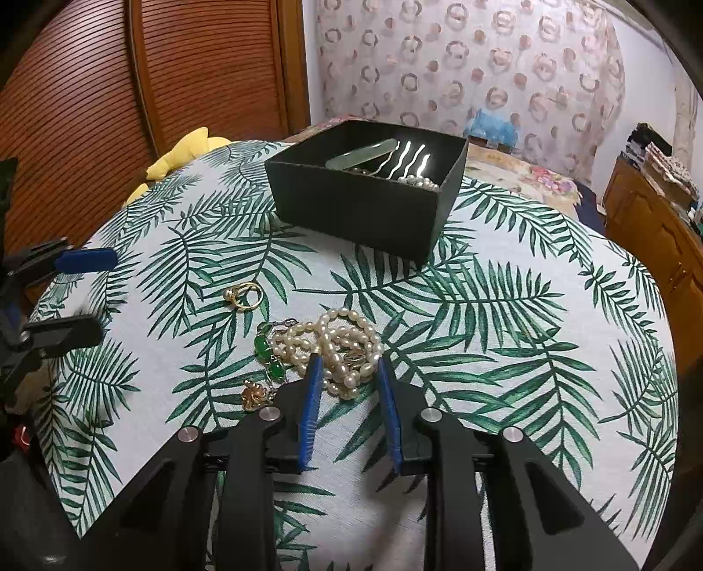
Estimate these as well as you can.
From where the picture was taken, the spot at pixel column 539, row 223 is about 20.6 cm away.
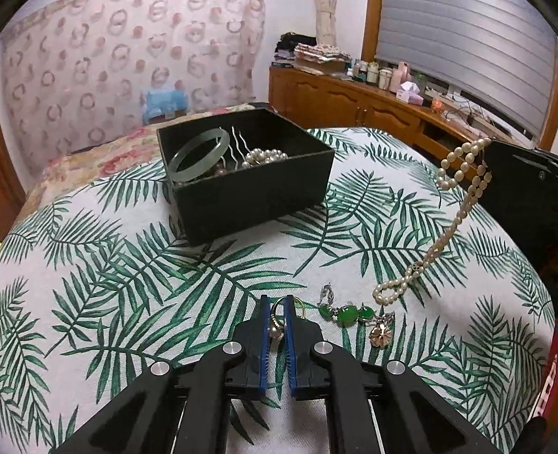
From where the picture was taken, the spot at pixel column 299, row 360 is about 7.4 cm away.
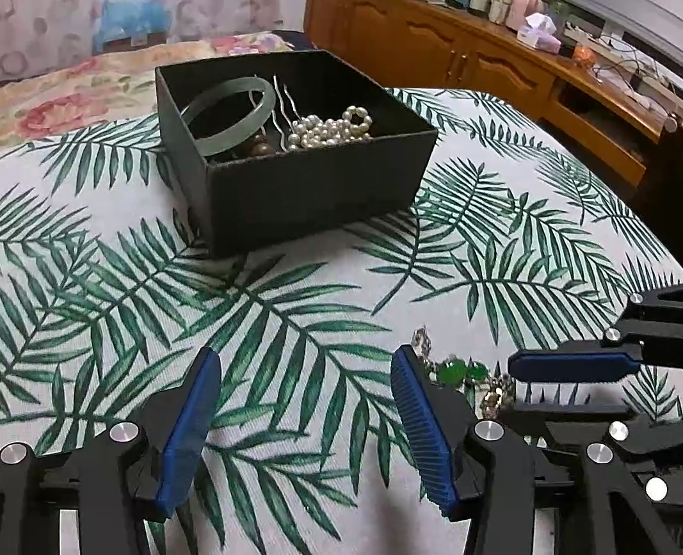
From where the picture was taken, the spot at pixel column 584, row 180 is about 33.5 cm away.
